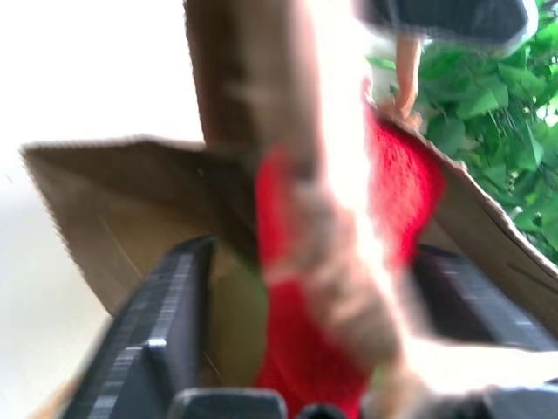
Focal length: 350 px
**Question:** Who is nearer to the camera, point (x=504, y=401) or the red plush toy at (x=411, y=183)?
**Answer:** point (x=504, y=401)

**Question:** What is the depth value of point (x=187, y=301), in centimetres?
**Answer:** 7.1 cm

**Question:** how far away is point (x=505, y=379) from the camera in this shot
Answer in centimetres.
**Answer:** 5.3 cm

**Question:** What's the range from the camera to point (x=156, y=270), in centimetres?
**Answer:** 7.5 cm

**Question:** Okay, point (x=187, y=252) versus point (x=173, y=315): which one's closer to the camera?
**Answer:** point (x=173, y=315)

**Question:** Between the red plush toy at (x=411, y=183) and point (x=187, y=301), how far is it, in centimetres?
**Answer:** 5.7 cm

**Question:** Estimate the distance from the camera to point (x=498, y=298). Answer in centimetres.
**Answer:** 6.7 cm

